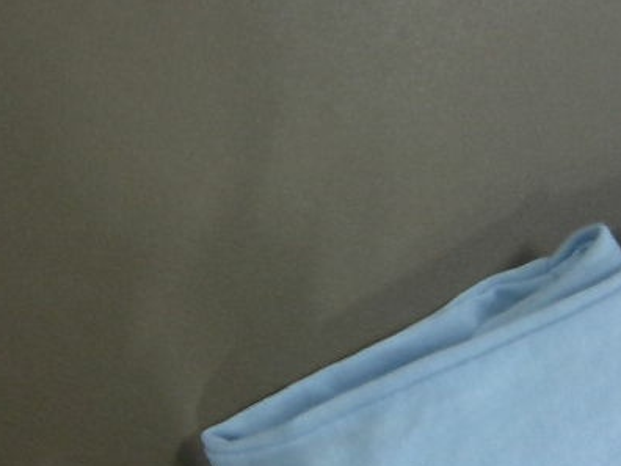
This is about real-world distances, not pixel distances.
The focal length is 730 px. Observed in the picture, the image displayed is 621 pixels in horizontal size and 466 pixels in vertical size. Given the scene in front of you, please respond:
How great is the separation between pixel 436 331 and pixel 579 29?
0.087 meters

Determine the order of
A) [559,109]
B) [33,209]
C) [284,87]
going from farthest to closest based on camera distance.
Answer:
[559,109] > [284,87] > [33,209]

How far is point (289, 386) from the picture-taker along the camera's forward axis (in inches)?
6.51

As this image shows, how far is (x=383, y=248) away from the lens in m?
0.174

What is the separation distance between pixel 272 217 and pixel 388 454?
0.061m

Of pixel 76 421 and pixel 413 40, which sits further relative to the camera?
pixel 413 40

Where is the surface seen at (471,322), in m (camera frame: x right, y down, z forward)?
(0.038, 0.021, 0.183)

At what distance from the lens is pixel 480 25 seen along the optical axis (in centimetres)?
18.3

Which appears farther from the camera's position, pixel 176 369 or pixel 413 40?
pixel 413 40

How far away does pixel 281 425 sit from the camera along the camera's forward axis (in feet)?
0.537

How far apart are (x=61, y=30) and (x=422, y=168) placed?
0.088 m

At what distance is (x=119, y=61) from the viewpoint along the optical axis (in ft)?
0.486

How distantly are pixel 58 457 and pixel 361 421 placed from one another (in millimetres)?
67

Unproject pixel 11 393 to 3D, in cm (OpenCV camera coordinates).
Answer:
(-5.9, 3.2, 14.2)

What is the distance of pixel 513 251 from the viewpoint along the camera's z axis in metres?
0.188

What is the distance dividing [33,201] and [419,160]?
89 mm

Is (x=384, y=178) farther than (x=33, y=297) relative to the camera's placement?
Yes

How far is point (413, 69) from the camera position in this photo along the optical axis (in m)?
0.176

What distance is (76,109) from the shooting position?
5.71 inches

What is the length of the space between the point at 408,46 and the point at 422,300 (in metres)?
0.061

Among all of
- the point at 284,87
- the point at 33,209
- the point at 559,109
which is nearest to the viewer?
the point at 33,209

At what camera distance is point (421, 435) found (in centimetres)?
17.6

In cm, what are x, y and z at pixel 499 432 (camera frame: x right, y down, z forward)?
(4.5, 4.8, 18.5)
